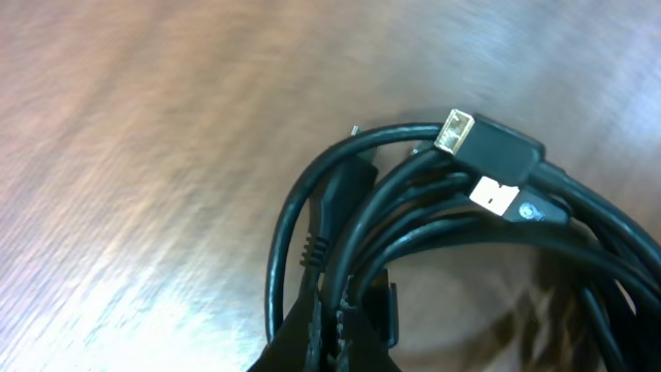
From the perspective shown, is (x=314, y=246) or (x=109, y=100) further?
(x=109, y=100)

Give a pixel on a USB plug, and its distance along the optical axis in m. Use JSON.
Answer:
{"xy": [457, 128], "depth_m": 0.101}

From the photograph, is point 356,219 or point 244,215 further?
point 244,215

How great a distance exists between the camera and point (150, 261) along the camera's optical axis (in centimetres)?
12.9

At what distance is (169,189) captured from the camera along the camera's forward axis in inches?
5.17

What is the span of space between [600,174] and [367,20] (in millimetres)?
112

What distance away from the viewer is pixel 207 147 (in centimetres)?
13.3

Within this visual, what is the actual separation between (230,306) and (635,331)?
138 millimetres

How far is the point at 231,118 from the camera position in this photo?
13.4cm

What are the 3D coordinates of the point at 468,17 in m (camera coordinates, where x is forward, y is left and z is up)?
(0.137, -0.057, 0.070)

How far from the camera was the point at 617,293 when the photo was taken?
0.11 metres

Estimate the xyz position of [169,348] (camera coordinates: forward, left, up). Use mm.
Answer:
(126, 61, -61)

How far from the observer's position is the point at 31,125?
0.439ft

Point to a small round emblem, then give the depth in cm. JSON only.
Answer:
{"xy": [529, 211], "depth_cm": 10.1}

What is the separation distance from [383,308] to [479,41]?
112mm

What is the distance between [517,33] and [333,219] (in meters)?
0.11

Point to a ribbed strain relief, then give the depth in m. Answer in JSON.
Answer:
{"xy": [310, 248], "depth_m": 0.106}

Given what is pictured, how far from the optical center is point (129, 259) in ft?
0.42

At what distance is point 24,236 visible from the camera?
0.13 metres
